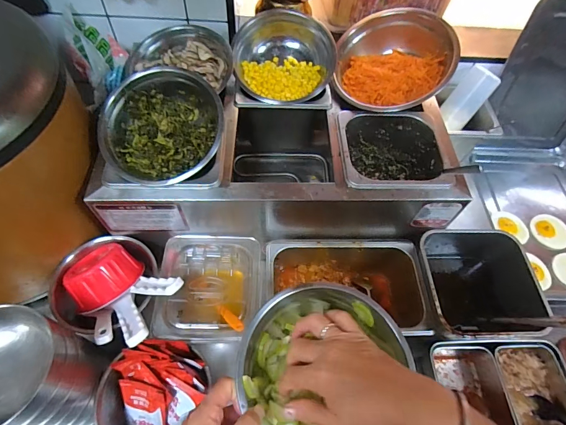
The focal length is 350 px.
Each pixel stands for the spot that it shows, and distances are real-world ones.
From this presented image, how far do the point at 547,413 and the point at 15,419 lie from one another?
740 mm

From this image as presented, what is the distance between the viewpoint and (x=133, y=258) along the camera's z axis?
1.854ft

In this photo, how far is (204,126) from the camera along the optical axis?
0.560 m

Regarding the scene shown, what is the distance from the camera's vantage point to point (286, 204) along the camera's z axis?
63.0cm

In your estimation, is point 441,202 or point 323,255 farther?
point 323,255

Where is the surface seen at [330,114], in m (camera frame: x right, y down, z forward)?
(0.082, -0.170, 0.600)

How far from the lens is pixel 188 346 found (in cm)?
50.8

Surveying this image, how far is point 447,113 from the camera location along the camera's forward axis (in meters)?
0.763

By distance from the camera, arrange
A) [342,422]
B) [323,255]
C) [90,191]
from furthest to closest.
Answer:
[323,255] → [90,191] → [342,422]

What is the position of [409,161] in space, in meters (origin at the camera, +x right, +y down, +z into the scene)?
(0.235, -0.095, 0.646)

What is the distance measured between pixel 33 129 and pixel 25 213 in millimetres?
120

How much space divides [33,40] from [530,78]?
1091mm

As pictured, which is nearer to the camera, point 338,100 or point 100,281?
point 100,281

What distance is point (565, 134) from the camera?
890mm

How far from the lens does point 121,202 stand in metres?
0.509

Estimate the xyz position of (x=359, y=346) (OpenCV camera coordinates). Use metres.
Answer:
(0.071, 0.124, 0.323)

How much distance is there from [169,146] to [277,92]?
0.228 metres

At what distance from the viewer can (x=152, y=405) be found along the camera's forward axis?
488 mm

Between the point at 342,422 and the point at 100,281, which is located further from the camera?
the point at 100,281

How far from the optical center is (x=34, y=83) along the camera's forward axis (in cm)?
42.1

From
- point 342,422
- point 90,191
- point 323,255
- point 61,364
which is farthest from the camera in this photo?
point 323,255

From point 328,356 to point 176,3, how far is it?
25.85 inches

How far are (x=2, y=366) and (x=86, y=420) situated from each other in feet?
0.466
